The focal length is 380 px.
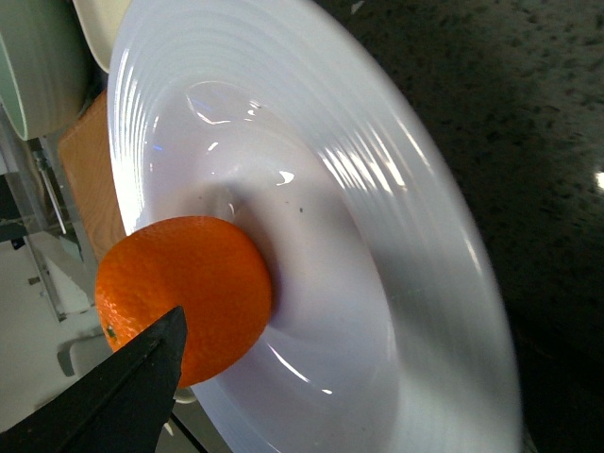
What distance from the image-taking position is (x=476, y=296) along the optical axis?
0.202 ft

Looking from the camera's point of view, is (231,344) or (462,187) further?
(231,344)

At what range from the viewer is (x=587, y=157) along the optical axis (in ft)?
0.235

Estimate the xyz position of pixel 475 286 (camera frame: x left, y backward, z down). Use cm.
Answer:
(-2.8, -6.1, 0.9)

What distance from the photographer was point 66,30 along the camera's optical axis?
24.6cm

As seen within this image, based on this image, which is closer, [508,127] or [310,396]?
[508,127]

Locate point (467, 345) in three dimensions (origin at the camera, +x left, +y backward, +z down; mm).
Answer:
(-30, -67, 21)

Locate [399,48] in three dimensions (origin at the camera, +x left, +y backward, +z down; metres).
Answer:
(-0.024, -0.092, -0.045)

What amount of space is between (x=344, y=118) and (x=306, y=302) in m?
0.097

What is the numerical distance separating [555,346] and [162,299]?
11.6cm

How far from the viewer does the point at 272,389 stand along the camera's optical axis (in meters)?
0.178

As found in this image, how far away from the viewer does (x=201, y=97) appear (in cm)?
12.3

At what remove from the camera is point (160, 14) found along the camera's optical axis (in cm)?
10.6

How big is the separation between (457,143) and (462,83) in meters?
0.014

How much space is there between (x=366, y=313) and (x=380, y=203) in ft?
0.217

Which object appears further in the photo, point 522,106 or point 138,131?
point 138,131

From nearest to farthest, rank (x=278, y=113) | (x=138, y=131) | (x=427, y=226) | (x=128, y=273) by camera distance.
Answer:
(x=427, y=226)
(x=278, y=113)
(x=128, y=273)
(x=138, y=131)

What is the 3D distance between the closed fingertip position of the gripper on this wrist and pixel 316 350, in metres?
0.062

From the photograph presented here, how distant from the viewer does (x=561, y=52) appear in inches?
2.74

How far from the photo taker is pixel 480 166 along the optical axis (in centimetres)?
8.7

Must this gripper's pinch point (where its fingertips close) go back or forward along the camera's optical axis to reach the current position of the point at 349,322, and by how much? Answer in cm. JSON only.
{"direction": "forward", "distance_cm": 3.5}

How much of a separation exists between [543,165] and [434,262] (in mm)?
35

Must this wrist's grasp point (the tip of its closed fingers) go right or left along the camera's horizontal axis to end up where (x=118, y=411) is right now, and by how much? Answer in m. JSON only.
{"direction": "left", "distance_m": 0.042}

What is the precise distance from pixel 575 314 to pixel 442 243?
44mm

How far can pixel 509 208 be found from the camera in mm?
86

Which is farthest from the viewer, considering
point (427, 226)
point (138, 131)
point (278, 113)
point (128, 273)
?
point (138, 131)

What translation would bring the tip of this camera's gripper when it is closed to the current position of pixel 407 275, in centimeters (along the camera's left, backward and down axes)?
(-1.2, 2.8, -1.4)
